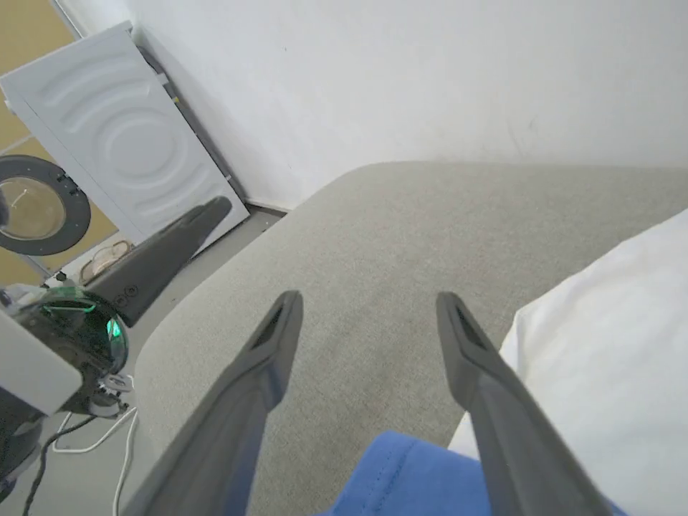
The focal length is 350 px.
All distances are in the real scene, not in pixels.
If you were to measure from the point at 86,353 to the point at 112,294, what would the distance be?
30mm

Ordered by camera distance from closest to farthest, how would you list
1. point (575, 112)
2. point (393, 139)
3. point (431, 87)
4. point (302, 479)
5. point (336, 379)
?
1. point (302, 479)
2. point (336, 379)
3. point (575, 112)
4. point (431, 87)
5. point (393, 139)

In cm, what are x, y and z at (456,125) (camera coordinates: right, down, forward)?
(20.5, -24.2, 65.0)

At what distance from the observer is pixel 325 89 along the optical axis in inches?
33.64

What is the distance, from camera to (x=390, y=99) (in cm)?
72.6

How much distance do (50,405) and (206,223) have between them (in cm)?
11.0

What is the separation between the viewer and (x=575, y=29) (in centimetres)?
43.0

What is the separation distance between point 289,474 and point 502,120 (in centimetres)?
59.4

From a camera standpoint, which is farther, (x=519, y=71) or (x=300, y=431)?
(x=519, y=71)

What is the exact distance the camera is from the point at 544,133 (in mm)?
537

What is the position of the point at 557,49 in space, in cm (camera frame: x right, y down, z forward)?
(28.1, -27.6, 45.7)

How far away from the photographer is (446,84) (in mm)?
615

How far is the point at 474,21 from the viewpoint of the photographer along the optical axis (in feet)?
1.699

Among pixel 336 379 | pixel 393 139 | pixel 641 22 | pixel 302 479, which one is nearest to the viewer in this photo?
pixel 302 479

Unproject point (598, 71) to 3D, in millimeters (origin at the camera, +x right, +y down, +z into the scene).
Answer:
(324, -239, 436)

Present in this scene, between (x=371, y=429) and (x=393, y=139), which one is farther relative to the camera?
(x=393, y=139)

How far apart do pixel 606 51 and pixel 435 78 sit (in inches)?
10.54

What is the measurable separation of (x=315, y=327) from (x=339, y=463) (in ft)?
0.441

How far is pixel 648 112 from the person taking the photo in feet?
1.372

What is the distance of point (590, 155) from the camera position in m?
0.502

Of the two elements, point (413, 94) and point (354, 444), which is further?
point (413, 94)

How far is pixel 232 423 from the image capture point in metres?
0.068

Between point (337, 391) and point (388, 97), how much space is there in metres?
0.645
